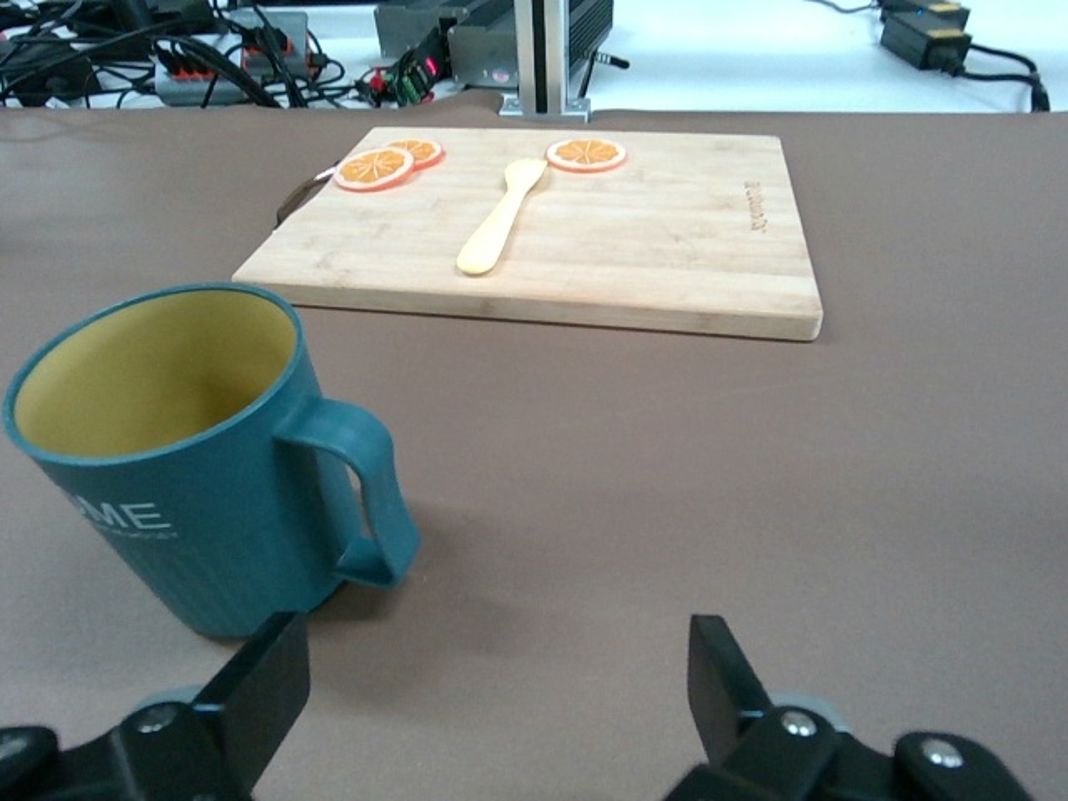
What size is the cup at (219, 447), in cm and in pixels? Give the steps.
Actual size ≈ 12.1 cm
Edges: (96, 314), (343, 581)
Size in the image = √((343 − 96)² + (581 − 314)²) = 364 px
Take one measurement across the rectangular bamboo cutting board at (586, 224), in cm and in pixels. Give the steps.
Actual size ≈ 32.2 cm
Edges: (306, 204), (804, 240)
Size in the image = √((804 − 306)² + (240 − 204)²) = 499 px
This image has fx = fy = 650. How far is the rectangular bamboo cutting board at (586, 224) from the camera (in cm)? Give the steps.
Depth = focal length × actual size / size in the image = 650 × 32.2 / 499 = 41.9 cm
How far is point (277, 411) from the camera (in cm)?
18.0
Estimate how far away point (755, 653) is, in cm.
21.4
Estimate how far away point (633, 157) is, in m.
0.47
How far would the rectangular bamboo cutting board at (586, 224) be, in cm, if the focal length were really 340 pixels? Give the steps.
Depth = focal length × actual size / size in the image = 340 × 32.2 / 499 = 21.9 cm
